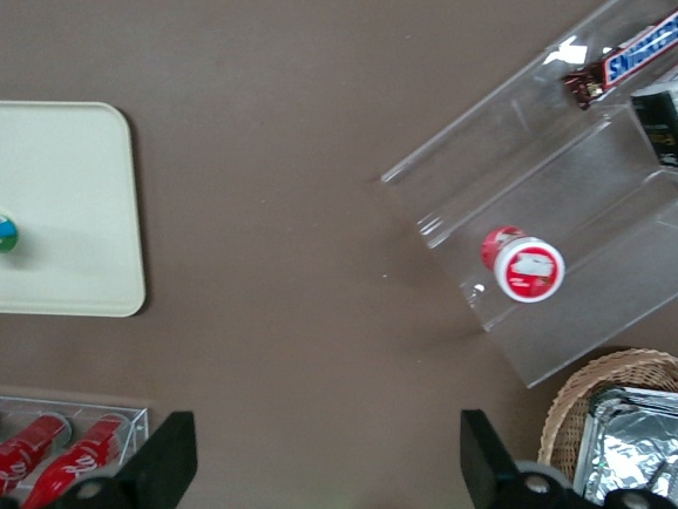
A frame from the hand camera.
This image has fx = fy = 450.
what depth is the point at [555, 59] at 49.0 centimeters from the camera.
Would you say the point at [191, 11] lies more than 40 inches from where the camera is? No
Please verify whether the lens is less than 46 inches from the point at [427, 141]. Yes
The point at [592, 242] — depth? The camera is 52.8 centimeters from the point at [592, 242].
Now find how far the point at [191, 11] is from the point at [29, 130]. Looks like 24.7 centimeters.
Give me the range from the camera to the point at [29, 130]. Looks like 56.0 centimeters.
